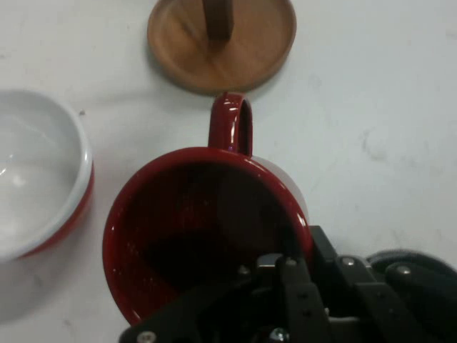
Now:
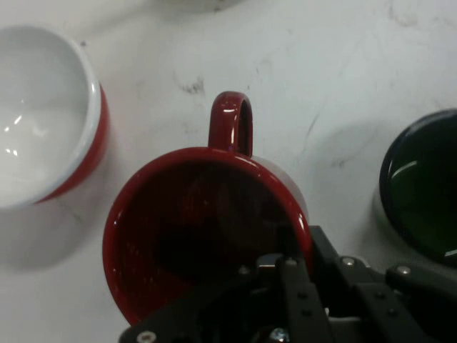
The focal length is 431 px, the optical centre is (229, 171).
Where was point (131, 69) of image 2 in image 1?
[122, 145]
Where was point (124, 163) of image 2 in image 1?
[97, 234]
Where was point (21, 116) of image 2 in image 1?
[5, 169]
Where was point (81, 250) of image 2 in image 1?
[34, 315]
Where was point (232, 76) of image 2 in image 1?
hidden
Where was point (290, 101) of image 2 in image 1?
hidden
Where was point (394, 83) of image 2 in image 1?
[359, 207]
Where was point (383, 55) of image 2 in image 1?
[353, 180]
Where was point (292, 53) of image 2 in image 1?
[273, 161]
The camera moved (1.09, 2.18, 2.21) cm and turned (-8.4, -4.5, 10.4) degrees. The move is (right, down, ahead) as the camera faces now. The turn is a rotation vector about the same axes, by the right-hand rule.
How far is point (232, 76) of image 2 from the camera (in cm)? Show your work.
Match in image 1: hidden, so can't triangulate
Depth by eye ~ 36.0 cm
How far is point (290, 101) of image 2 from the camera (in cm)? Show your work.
Match in image 1: hidden, so can't triangulate
Depth by eye ~ 34.4 cm
